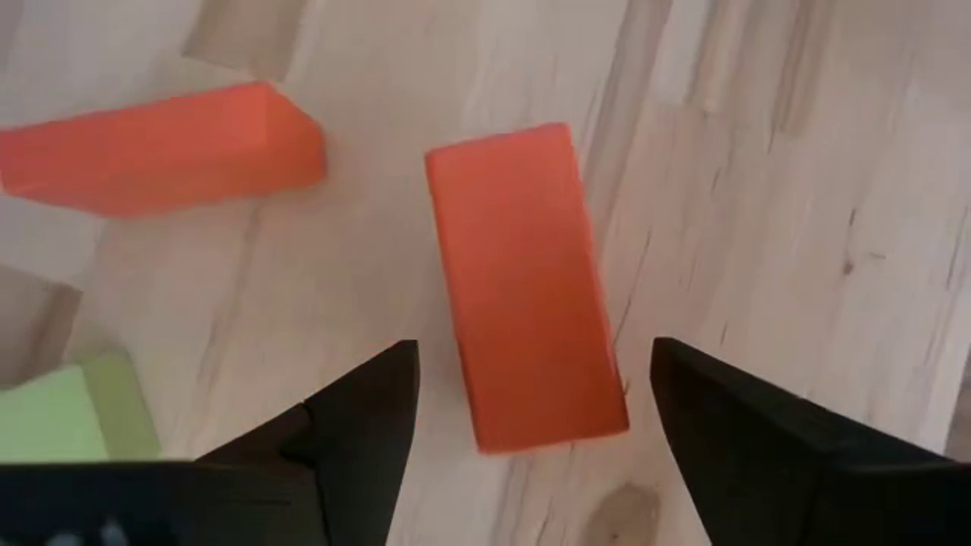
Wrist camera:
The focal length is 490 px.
gripper advance to level with the red-orange block located at 179,152 - 1.1 cm.
the red-orange block located at 179,152 L/R - Left.
